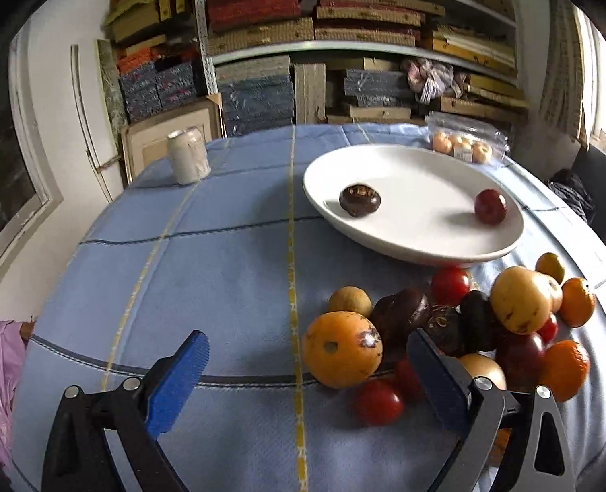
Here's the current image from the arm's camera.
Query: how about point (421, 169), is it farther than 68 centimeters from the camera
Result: no
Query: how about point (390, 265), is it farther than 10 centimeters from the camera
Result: yes
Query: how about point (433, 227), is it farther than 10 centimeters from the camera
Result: yes
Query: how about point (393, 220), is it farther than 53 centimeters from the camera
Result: no
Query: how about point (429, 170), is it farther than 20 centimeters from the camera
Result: yes
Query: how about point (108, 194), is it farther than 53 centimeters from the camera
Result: yes
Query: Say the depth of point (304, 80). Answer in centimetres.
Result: 109.9
